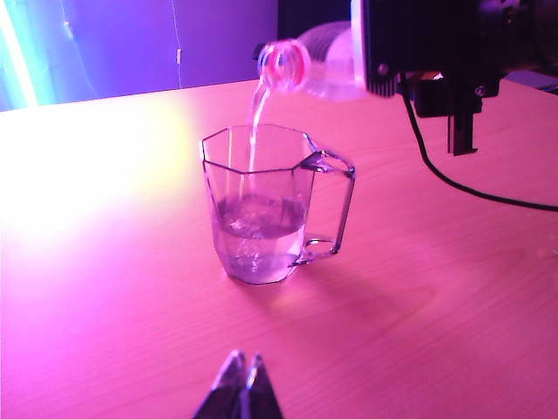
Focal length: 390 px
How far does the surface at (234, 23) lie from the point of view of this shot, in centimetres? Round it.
approximately 192 cm

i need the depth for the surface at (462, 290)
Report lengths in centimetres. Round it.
approximately 31 cm

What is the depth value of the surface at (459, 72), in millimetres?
approximately 280 mm

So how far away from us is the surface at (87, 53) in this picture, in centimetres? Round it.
approximately 167 cm

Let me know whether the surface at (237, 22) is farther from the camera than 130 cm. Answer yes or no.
yes

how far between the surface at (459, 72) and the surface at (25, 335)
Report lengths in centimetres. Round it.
approximately 35 cm

